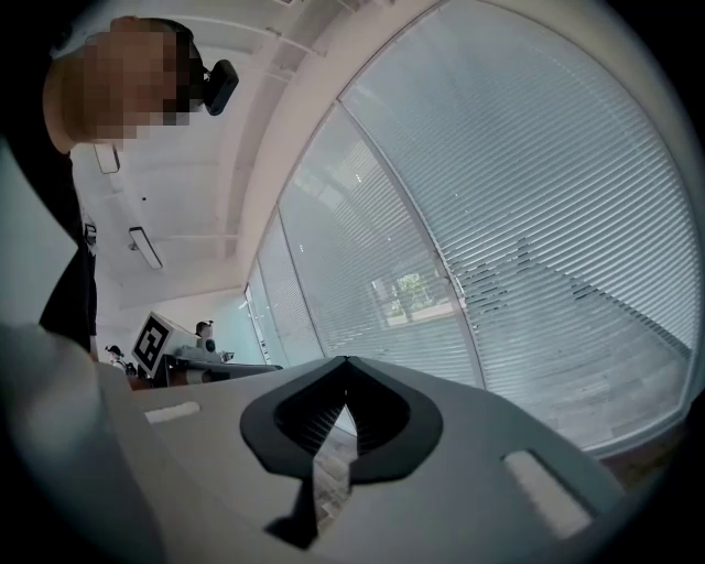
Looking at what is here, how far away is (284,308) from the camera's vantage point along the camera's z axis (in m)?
1.742

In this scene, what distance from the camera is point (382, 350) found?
0.858 m

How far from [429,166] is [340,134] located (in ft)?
2.069

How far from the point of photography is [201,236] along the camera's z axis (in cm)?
263.8

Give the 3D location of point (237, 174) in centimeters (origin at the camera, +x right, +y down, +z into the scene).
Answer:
(-173.6, -157.8, 200.9)

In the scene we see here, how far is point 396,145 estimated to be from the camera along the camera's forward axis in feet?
2.011

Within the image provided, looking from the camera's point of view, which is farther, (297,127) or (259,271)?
(259,271)

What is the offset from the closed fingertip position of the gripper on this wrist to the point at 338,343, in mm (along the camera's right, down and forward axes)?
(-82, 412, 1031)

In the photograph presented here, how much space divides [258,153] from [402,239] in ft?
8.401

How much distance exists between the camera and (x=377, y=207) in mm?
751

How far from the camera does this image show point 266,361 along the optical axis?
3275mm

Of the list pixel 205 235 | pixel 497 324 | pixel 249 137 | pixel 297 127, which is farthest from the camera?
pixel 205 235

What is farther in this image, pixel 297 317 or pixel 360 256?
pixel 297 317

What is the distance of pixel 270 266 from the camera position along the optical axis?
1881mm

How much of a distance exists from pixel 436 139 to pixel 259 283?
2683 mm

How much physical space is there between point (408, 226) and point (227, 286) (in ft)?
14.083

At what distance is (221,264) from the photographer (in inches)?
139.12

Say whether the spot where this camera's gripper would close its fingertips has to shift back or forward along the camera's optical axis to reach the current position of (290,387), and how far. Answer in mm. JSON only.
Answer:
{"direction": "back", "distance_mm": 37}

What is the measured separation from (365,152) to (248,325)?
4.070 metres

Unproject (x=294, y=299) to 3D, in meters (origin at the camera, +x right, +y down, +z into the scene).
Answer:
(-0.533, 0.200, 1.519)

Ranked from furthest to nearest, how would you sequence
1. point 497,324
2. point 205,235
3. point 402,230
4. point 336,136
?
1. point 205,235
2. point 336,136
3. point 402,230
4. point 497,324

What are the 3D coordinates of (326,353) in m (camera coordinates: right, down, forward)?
(-0.200, 0.614, 1.282)

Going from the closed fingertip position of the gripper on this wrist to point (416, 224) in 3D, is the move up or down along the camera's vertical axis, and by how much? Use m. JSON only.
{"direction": "up", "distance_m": 0.268}

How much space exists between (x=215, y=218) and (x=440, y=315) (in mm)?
3677

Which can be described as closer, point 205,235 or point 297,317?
point 297,317

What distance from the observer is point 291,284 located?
1.527m

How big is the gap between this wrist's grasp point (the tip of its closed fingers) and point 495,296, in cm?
60.6
